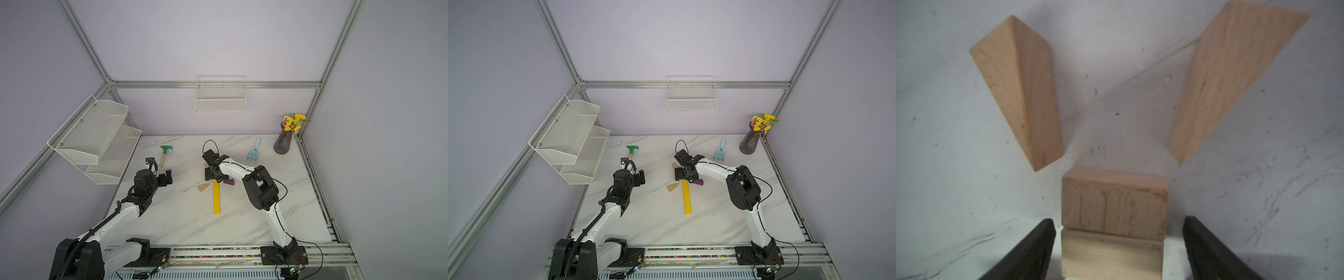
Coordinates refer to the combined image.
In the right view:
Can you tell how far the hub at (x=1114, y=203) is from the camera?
About 0.087 meters.
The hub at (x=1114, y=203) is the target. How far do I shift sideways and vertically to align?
0.002 meters to the left, 0.018 meters up.
